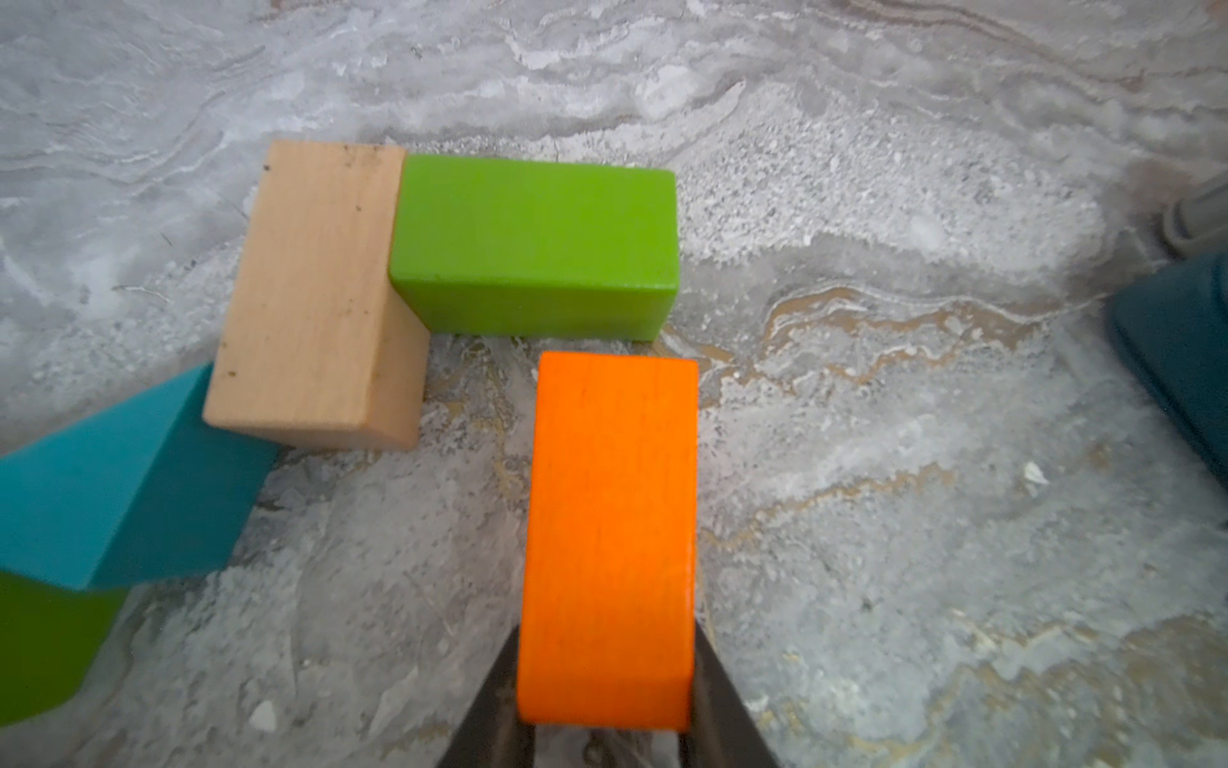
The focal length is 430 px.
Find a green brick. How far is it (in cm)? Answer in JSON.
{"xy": [531, 249], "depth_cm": 8.9}
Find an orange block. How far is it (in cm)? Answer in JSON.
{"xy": [607, 619], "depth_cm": 7.4}
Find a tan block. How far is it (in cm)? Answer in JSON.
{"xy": [322, 353], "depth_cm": 8.1}
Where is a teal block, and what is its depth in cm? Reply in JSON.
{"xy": [130, 494], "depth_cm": 7.3}
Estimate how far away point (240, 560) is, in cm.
9.7
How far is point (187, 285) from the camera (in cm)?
11.1
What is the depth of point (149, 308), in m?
0.109
